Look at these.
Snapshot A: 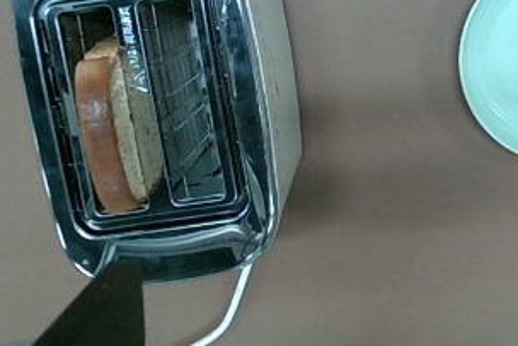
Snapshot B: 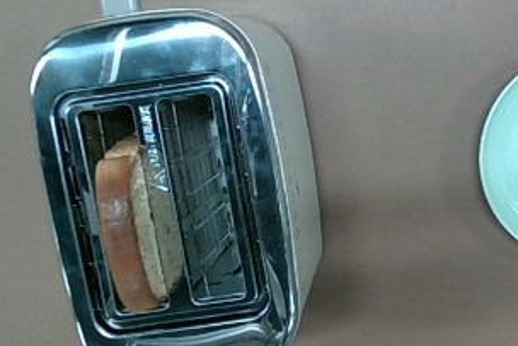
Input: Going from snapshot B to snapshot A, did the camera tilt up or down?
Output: down
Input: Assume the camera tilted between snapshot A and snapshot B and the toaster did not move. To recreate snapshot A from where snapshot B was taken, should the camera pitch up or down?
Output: down
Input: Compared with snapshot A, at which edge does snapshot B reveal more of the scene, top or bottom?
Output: top
